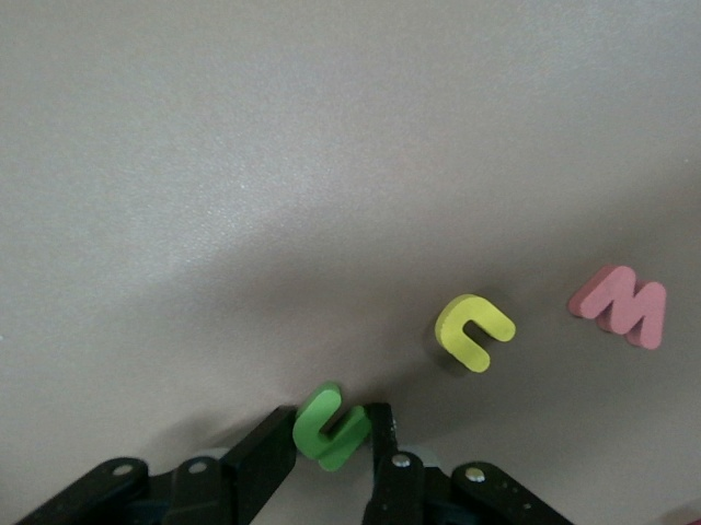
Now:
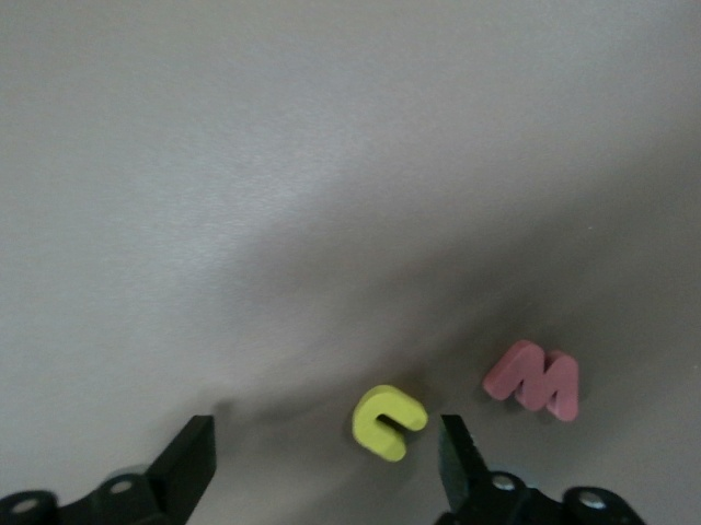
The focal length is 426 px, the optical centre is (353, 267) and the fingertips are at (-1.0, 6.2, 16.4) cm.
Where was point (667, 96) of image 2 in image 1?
out of view
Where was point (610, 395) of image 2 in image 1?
[690, 330]
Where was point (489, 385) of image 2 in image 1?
[578, 303]
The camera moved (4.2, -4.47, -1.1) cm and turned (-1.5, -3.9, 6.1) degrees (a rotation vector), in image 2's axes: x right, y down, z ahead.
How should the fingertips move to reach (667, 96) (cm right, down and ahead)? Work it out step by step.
Match in image 1: out of view, so can't triangulate
Estimated depth ≈ 15.8 cm
Right of the camera ≈ 11.8 cm
Down from the camera ≈ -6.4 cm
Offset = (right, down, depth) - fingertips = (11.8, -6.4, 15.8) - (-1.0, 6.2, 16.4) = (12.8, -12.6, -0.6) cm
Between the fingers? no
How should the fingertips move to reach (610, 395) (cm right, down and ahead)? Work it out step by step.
Match in image 1: (690, 330)
Lens distortion: small
With the camera's turn undone = (690, 330) rotated by (1.5, 3.9, -6.1) degrees = (744, 282)
Parallax in x = 744 - 610 = 134 px
Pixels from centre = 744 - 353 = 391 px
Depth = (focal length · move right - pixels from centre · move ahead) / parallax = (426 · 4.2 - 391 · (-1.1)) / 134 = (1789.2 - (-430.1)) / 134 = 2219.3 / 134 = 16.6 cm
Right of the camera = (x - centre x) · depth / focal length = (610 - 353) · 16.6 / 426 = 10.0 cm
Down from the camera = (y - centre y) · depth / focal length = (395 - 267) · 16.6 / 426 = 5.0 cm
Offset = (right, down, depth) - fingertips = (10.0, 5.0, 16.6) - (-1.0, 6.2, 16.4) = (11.0, -1.2, 0.2) cm
Between the fingers? no
